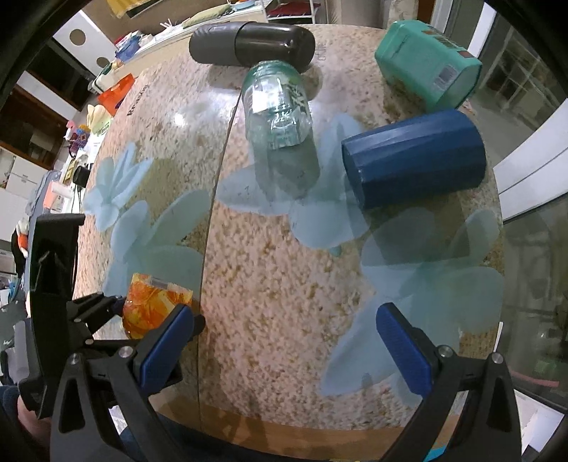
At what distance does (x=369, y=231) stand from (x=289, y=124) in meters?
0.12

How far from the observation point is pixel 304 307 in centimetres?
18.3

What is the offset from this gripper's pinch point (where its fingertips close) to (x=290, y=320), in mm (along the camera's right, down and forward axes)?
(3, 32, 54)

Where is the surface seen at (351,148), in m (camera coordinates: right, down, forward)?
(0.047, -0.068, 0.142)

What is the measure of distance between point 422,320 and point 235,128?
11.07 inches

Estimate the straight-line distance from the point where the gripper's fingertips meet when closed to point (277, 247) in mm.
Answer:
73

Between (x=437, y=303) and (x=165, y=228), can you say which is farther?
(x=165, y=228)

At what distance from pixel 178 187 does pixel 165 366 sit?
0.21 m

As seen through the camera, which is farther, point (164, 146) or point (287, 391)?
point (164, 146)

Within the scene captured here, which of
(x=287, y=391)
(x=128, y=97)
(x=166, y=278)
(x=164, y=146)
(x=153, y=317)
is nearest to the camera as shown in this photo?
(x=153, y=317)

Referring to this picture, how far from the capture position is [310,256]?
0.19 meters

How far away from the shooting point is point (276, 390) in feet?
0.57

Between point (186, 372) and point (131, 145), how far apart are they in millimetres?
340

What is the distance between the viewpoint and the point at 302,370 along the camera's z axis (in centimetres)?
17.4

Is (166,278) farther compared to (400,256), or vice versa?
(166,278)

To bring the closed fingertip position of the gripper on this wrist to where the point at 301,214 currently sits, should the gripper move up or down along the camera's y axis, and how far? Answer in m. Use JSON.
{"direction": "up", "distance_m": 0.062}

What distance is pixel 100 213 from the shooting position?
0.25 metres

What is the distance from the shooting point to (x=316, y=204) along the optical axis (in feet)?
0.64

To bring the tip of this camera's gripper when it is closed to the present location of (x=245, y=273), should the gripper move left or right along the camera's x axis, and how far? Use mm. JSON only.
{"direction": "left", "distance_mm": 38}

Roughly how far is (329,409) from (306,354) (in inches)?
2.67

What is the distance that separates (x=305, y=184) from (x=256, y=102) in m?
0.09

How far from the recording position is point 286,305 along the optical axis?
0.609 ft

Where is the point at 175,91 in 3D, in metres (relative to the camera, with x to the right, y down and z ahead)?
(-0.185, -0.254, 0.266)

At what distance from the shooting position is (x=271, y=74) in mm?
154

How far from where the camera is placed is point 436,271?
0.17 metres

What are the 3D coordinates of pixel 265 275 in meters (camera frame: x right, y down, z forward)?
(-0.019, 0.029, 0.193)

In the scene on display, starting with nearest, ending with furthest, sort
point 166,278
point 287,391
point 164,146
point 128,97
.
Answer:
point 287,391
point 166,278
point 164,146
point 128,97
